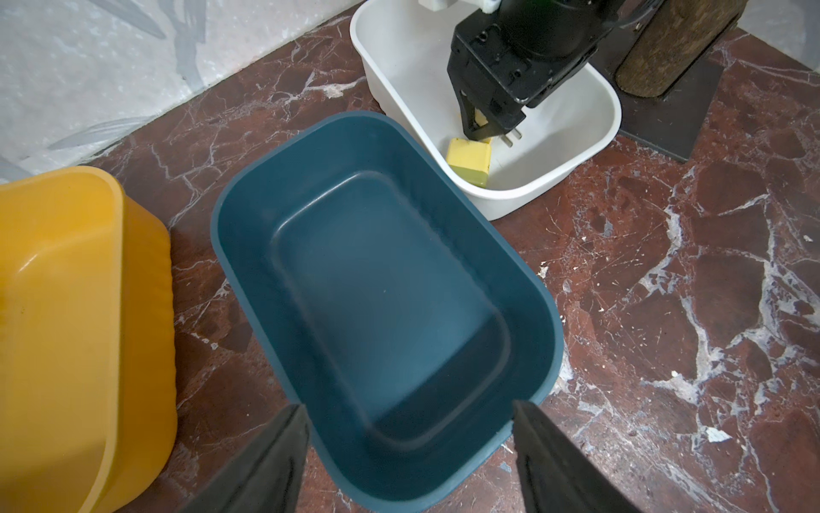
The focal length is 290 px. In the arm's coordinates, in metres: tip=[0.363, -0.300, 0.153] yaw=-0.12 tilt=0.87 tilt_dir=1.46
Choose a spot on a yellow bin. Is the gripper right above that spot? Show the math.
Yellow bin: pixel (86, 308)
Spot straight below the gripper: (412, 398)
Offset right in the image ≈ -0.285 m
Offset up in the image ≈ 0.068 m
Image right, in the arm's axes = (cos(yaw), sin(yaw)) = (cos(-0.12), sin(-0.12)) = (0.993, -0.120)
Image up, in the arm's axes = (-sin(yaw), cos(yaw)) = (0.120, 0.993)
Move = offset right · image right + offset up · image up = -0.285 · (0.993, -0.120) + 0.068 · (0.120, 0.993) = (-0.275, 0.102) m
New position = tip + move = (0.363, -0.300) + (-0.275, 0.102) = (0.088, -0.198) m
Length of the move = √((-0.275)² + 0.102²) = 0.293 m
Lined up (within 0.02 m)? 0.293 ≥ 0.02, so no
